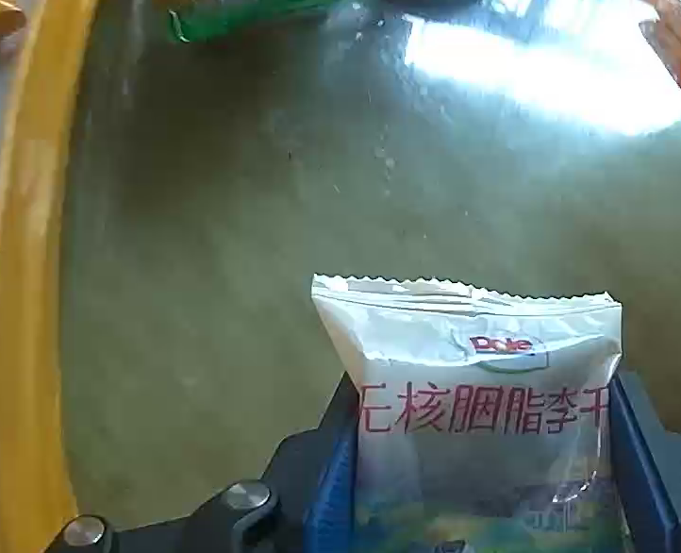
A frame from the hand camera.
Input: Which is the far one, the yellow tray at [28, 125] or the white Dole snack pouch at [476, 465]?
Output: yellow tray
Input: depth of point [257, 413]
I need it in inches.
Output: 6.6
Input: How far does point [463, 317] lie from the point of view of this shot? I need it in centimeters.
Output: 10.8
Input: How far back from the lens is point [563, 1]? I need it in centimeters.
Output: 24.2
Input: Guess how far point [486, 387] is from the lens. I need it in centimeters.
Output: 9.9
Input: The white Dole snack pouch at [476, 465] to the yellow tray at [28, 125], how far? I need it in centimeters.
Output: 12.4
